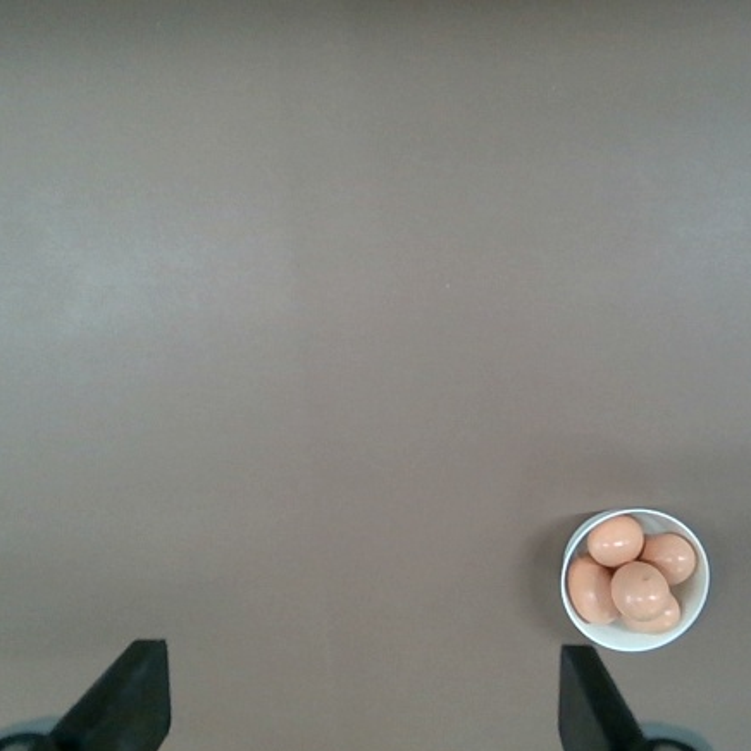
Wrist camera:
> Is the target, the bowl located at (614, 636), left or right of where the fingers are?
right
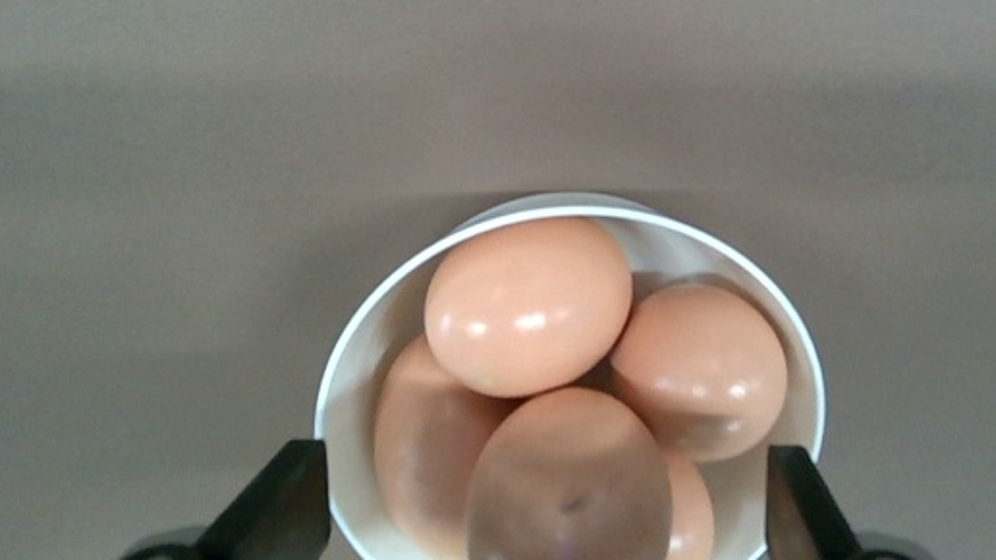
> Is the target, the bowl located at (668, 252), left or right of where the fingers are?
right
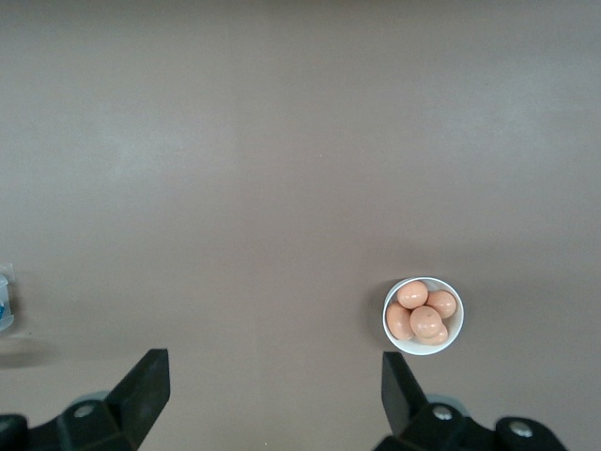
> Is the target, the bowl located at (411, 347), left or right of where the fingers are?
right
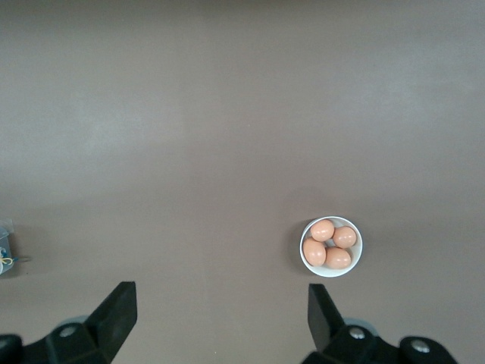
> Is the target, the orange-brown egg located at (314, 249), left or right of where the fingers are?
right
